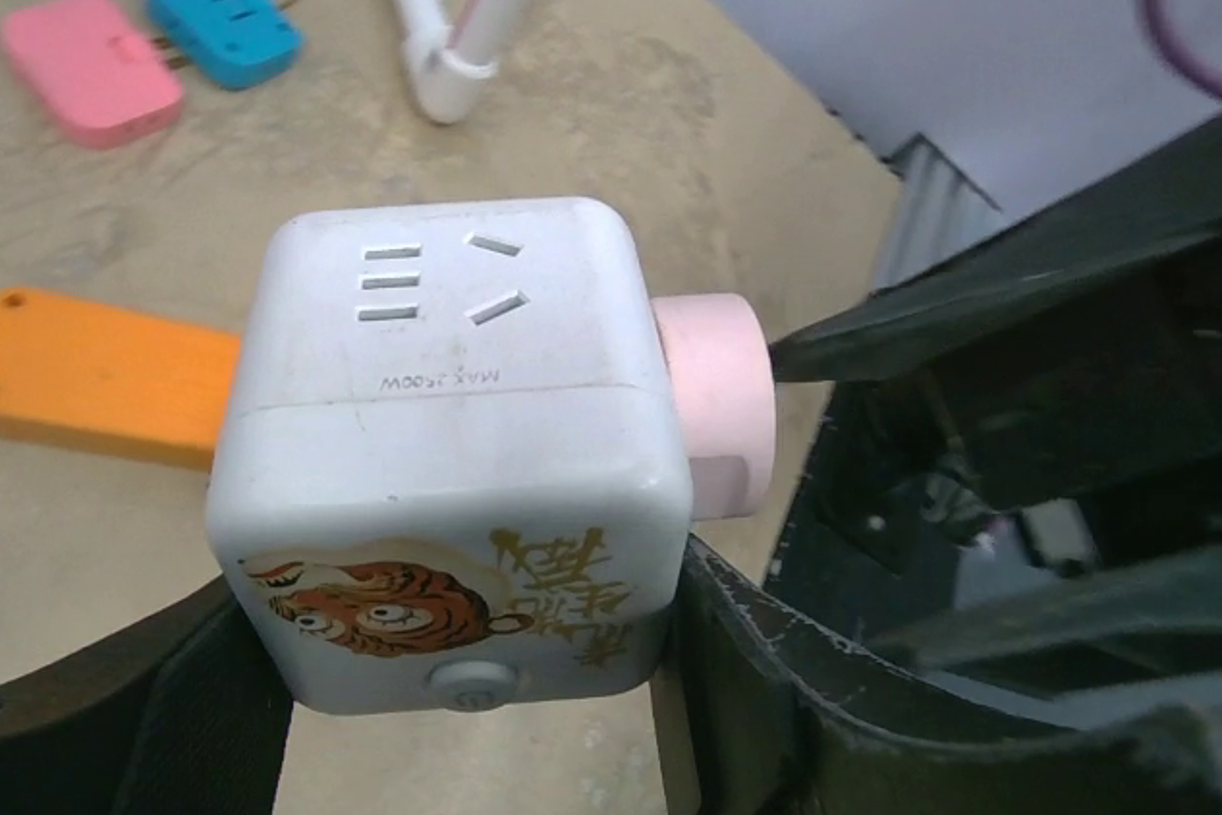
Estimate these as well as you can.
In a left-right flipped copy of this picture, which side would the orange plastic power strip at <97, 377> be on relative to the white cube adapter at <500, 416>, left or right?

right

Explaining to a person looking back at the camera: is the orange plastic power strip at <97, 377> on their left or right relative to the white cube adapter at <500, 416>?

right

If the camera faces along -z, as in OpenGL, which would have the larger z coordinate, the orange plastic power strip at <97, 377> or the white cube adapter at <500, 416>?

the white cube adapter

